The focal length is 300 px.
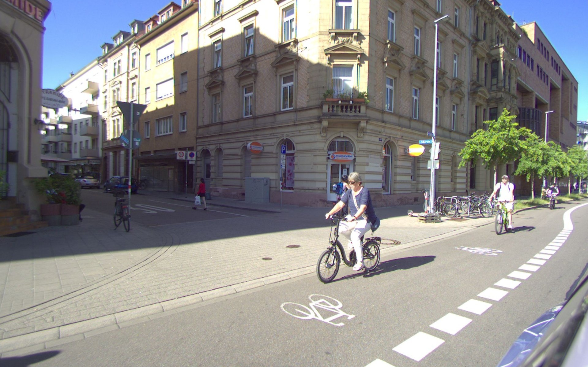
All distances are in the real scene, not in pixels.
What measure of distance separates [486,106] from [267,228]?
1009 inches

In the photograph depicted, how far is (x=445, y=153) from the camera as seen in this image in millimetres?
21889

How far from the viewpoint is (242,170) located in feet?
67.4

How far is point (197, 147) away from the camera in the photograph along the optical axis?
23.9 metres

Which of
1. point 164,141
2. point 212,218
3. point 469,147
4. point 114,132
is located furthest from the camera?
point 114,132

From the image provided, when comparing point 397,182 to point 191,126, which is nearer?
point 397,182

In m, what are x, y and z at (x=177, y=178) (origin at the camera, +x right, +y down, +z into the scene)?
(-9.57, -0.15, 25.92)

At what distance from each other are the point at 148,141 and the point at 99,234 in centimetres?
2385

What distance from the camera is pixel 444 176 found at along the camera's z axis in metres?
21.9

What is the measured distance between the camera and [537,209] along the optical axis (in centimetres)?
1995

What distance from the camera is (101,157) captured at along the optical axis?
3826cm

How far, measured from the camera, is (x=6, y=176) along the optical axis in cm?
852

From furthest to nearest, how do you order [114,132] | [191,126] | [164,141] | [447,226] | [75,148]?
[75,148]
[114,132]
[164,141]
[191,126]
[447,226]

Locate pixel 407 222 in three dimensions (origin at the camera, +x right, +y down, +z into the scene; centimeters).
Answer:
(436, 153, 1128)

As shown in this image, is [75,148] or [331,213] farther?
[75,148]

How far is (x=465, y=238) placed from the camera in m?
8.56

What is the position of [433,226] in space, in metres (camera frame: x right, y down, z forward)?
(4.93, 1.55, 10.45)

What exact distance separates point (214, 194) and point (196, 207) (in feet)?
20.4

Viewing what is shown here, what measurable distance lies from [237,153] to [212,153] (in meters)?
2.85

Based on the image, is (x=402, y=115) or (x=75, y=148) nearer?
(x=402, y=115)

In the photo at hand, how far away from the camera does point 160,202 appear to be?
17.9 metres

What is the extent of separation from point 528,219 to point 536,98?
3389 centimetres

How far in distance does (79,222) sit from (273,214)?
6.99m
